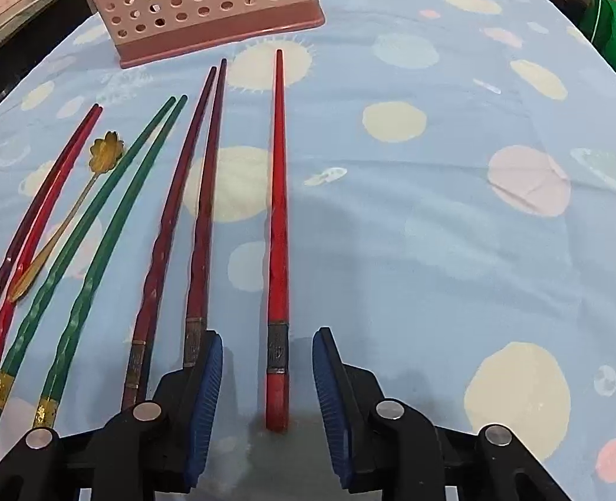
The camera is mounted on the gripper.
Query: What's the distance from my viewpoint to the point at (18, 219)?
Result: 184 mm
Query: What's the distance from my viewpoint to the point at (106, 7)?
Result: 217 mm
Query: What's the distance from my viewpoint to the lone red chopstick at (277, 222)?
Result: 160 mm
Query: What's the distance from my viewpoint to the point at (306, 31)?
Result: 252 mm
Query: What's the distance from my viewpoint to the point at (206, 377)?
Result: 87 mm
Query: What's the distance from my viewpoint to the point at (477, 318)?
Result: 129 mm
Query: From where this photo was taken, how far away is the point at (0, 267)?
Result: 164 mm
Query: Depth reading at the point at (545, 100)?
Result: 192 mm
